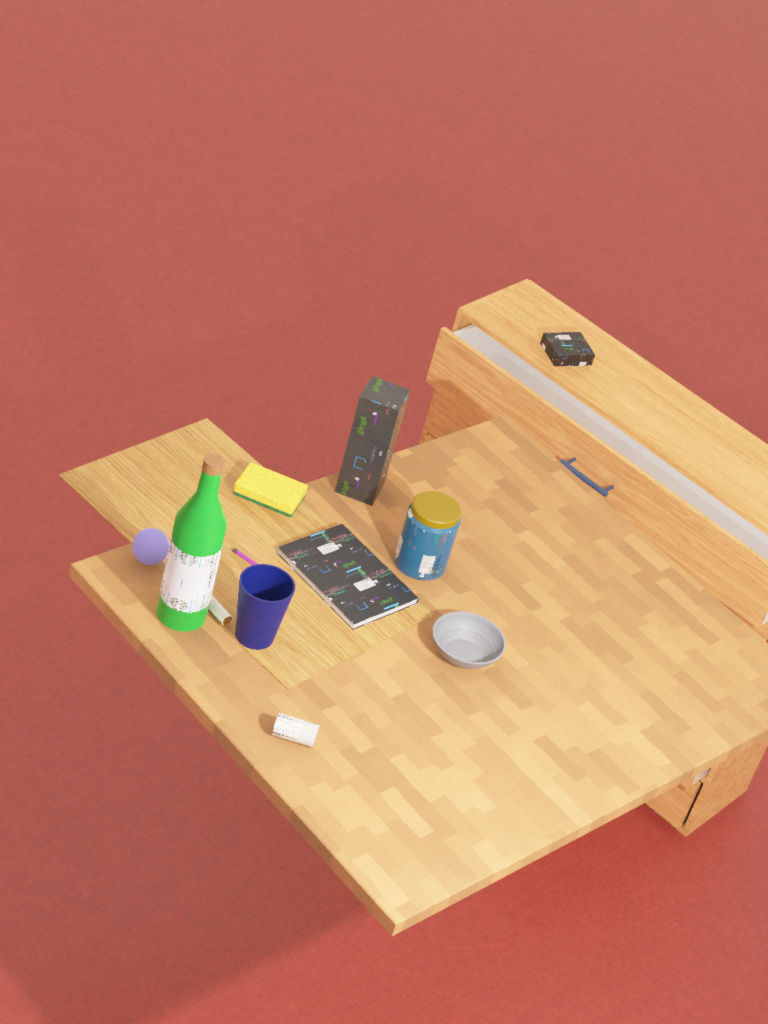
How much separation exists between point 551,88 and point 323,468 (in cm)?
228.1

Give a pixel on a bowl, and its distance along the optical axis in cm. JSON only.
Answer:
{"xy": [468, 640], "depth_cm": 322.9}

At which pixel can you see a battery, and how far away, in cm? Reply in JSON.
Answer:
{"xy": [219, 611], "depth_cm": 313.3}

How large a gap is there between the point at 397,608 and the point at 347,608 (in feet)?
0.280

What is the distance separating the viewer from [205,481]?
295.7cm

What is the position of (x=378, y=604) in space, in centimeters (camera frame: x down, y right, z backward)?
(14.4, -0.9, -323.2)

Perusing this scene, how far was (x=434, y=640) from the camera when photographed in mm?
3170

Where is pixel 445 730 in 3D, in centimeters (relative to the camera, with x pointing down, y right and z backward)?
(32.2, 9.1, -307.1)

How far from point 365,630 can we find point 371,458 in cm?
32.7

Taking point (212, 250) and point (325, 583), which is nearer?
point (325, 583)

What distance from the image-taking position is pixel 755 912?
411.0 centimetres

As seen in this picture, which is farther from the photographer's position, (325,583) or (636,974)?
(636,974)

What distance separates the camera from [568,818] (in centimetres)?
298.8

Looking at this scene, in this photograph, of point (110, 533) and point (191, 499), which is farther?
point (110, 533)

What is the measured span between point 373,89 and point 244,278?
123.0 cm

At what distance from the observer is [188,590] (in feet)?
10.020

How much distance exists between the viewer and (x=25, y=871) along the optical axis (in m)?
3.790

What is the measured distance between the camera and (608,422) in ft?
13.747

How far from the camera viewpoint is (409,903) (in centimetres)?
280.0
